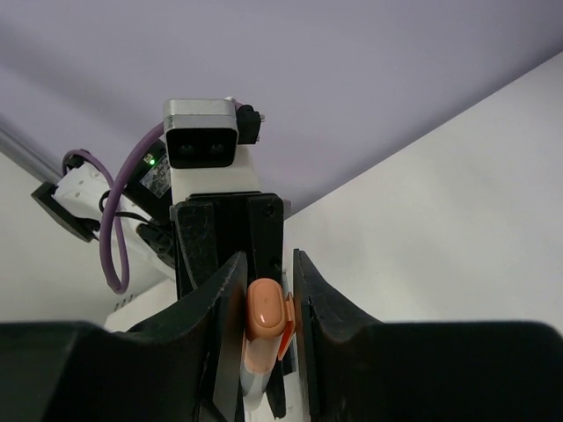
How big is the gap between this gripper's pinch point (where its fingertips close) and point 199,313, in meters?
0.068

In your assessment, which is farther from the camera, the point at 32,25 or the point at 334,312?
the point at 32,25

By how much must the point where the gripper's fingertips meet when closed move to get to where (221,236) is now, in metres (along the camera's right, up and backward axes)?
(-0.033, 0.005, -0.065)

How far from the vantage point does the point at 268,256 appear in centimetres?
21.5

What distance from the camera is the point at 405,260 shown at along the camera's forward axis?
520mm

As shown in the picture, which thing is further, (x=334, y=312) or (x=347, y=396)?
(x=334, y=312)

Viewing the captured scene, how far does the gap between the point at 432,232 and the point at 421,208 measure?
0.057 meters

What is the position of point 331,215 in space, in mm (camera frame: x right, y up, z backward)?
(96, -5, -697)

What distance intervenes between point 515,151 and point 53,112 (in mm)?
796

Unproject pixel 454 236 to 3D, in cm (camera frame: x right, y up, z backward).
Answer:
(24.6, -3.4, -49.7)

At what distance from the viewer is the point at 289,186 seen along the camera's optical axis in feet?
2.509

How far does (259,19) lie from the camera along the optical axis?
0.569 m

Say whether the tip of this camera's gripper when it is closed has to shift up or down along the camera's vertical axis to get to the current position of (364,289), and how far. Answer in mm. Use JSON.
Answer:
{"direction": "down", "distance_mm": 97}

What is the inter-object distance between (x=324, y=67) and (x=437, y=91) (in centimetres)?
22.7

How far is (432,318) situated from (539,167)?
10.77 inches

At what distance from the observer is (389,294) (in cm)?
49.9

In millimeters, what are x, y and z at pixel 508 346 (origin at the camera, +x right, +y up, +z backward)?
(21, -13, -32)

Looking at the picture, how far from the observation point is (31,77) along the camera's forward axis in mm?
591

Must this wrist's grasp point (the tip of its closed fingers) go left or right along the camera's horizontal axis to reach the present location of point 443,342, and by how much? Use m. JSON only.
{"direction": "right", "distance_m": 0.020}

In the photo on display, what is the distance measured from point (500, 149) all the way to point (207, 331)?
61.6 centimetres

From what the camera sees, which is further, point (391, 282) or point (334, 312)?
point (391, 282)

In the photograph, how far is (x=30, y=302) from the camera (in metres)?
0.918

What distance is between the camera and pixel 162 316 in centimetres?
8.1

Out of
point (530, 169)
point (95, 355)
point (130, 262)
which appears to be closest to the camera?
point (95, 355)

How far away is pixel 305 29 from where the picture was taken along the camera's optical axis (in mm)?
582

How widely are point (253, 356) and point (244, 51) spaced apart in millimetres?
576

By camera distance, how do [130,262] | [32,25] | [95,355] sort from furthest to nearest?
[130,262] > [32,25] > [95,355]
